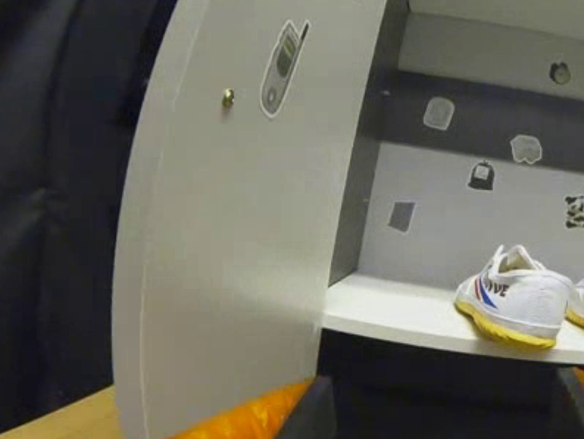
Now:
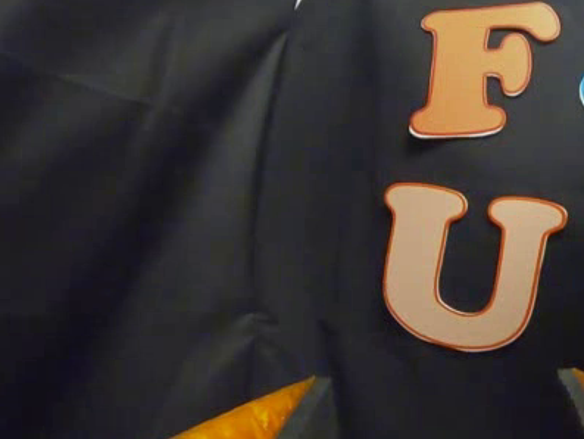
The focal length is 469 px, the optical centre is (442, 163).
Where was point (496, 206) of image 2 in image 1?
hidden
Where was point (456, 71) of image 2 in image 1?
out of view
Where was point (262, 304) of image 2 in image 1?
[53, 182]
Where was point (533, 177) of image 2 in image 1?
hidden
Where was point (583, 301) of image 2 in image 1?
hidden
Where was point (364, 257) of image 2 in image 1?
hidden
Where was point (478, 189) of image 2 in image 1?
hidden
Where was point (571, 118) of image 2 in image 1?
hidden
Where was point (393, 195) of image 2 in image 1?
hidden
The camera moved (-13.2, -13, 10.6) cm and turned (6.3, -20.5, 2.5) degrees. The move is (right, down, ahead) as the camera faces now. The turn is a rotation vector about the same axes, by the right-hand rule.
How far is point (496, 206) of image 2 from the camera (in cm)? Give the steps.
Match in image 1: hidden, so can't triangulate
Estimated depth: about 75.9 cm
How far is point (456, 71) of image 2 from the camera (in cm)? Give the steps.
Match in image 1: out of view, so can't triangulate
Estimated depth: about 83.8 cm
